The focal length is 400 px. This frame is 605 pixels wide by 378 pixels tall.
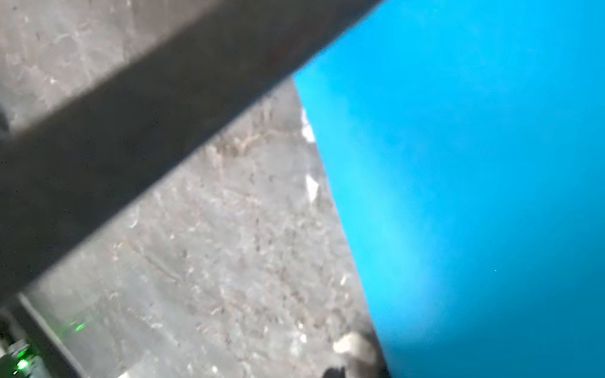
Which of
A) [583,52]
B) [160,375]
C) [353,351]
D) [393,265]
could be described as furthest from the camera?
[160,375]

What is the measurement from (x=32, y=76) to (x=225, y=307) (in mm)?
121

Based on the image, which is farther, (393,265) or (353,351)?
(353,351)

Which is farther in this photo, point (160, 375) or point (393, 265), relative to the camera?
point (160, 375)

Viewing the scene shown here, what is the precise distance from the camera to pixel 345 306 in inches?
3.78

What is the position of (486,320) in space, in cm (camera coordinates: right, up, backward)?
(3.3, -2.2, -6.9)

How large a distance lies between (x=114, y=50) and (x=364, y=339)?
10.4cm

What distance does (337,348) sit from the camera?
0.340 ft

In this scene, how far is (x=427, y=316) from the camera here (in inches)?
3.07

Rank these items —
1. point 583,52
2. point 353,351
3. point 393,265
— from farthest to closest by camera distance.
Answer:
point 353,351 → point 393,265 → point 583,52

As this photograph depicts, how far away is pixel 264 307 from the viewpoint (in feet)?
0.39

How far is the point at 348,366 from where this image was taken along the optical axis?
104 mm

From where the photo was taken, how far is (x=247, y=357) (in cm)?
13.8

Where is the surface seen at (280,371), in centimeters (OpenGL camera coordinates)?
(-0.5, -5.0, -12.7)

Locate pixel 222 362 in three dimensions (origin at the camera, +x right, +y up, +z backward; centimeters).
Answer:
(-2.7, -5.7, -15.2)

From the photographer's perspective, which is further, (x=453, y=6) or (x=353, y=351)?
(x=353, y=351)

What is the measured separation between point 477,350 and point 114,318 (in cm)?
19.1

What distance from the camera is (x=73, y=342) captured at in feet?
0.96

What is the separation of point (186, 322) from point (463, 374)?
11.1 centimetres

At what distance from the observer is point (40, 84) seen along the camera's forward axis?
173mm

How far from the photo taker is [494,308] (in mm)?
67

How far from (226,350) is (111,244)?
7.2cm

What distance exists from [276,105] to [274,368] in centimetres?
7.9
